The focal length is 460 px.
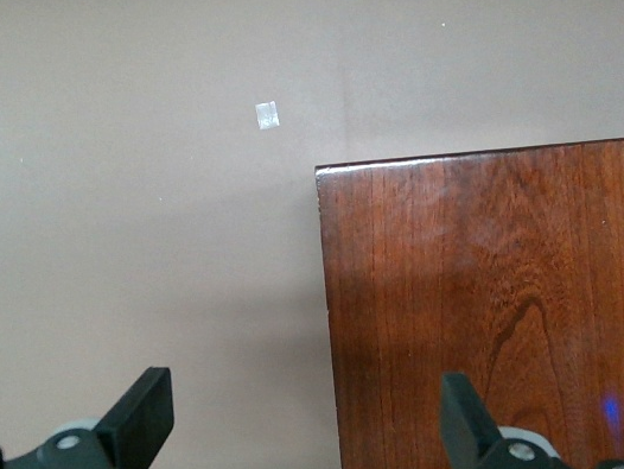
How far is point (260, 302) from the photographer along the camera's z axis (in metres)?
0.57

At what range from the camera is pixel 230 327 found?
1.897ft

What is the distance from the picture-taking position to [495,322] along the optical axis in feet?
1.16

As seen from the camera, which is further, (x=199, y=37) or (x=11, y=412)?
(x=11, y=412)

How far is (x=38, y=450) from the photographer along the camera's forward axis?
4.21 inches

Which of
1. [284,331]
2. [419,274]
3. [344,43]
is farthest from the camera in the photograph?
[284,331]

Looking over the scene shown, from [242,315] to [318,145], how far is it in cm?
23.0

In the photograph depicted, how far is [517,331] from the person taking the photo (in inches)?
13.94

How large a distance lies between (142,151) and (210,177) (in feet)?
0.29

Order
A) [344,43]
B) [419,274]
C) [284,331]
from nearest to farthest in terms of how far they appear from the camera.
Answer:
1. [419,274]
2. [344,43]
3. [284,331]

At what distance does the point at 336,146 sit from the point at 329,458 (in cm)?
39.8

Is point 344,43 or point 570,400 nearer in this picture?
point 570,400

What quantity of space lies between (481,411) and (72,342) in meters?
0.59

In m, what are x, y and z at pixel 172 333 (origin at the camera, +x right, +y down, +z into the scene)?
(-0.178, 0.126, 0.582)

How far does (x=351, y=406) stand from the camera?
0.36 meters

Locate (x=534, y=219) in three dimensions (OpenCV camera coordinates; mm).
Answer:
(166, -11, 345)

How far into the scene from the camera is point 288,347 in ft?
1.90

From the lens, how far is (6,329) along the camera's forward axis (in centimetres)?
59.2

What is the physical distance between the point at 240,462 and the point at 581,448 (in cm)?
40.8

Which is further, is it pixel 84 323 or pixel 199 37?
pixel 84 323

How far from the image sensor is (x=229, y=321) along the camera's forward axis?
22.74 inches

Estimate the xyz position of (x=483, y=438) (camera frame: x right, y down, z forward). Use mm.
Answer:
(42, 50, 113)

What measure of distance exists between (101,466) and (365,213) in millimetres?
274
